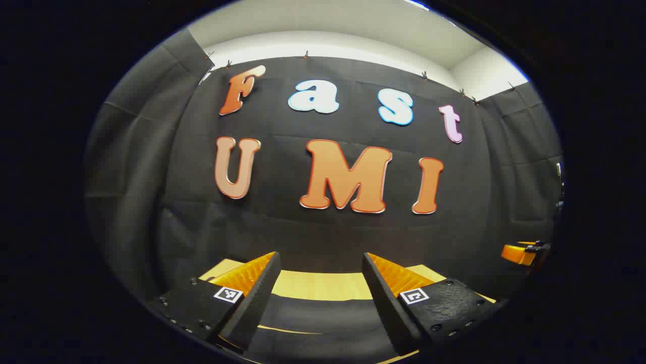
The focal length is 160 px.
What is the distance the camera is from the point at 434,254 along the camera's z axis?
563 millimetres

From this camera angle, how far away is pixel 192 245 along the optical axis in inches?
27.04

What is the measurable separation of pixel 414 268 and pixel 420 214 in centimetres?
30.8

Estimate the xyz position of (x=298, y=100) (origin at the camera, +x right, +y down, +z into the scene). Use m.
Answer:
(-0.110, -0.423, 0.616)

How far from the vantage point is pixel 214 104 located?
611 mm

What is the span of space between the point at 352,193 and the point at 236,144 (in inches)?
22.18

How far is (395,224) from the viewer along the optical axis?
1.952 feet

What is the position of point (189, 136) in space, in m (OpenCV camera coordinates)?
(-0.685, -0.282, 0.582)

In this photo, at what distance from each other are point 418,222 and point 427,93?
0.741 m

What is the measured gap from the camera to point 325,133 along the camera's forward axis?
613 millimetres

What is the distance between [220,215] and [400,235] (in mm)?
881

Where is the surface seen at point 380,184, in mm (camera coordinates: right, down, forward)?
(222, -2, 594)

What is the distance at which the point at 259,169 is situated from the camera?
65.9cm

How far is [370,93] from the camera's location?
1.988ft

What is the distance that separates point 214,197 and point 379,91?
3.328 ft

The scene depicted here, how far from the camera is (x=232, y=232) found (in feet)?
2.367

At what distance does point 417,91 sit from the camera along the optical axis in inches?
23.28

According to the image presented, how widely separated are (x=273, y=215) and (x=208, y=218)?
426 millimetres
